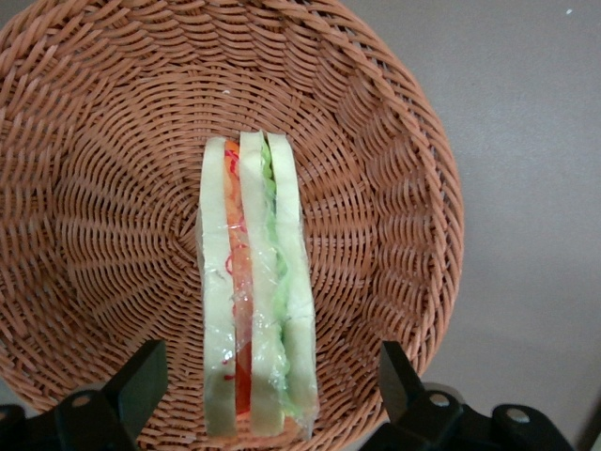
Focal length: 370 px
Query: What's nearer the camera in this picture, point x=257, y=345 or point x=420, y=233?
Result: Point x=257, y=345 is closest.
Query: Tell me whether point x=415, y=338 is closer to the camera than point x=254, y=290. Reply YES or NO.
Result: NO.
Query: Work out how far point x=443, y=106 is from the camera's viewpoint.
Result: Roughly 23.0 cm from the viewpoint.
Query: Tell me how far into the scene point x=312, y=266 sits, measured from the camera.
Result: It's 23.6 cm away.
